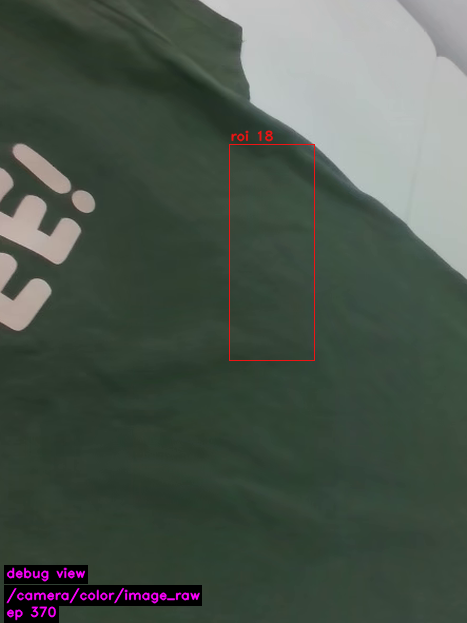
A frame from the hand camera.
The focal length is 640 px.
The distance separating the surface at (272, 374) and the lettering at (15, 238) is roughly 0.170 m.
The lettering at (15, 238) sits 0.326 m from the camera.
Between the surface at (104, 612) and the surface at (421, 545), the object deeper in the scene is the surface at (421, 545).
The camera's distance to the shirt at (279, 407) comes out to 0.390 m.
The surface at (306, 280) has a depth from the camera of 0.447 m.
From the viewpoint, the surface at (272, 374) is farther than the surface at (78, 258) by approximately 0.052 m.
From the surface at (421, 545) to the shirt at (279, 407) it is 0.135 m.
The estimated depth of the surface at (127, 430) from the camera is 0.323 m.
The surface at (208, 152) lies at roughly 0.431 m from the camera.
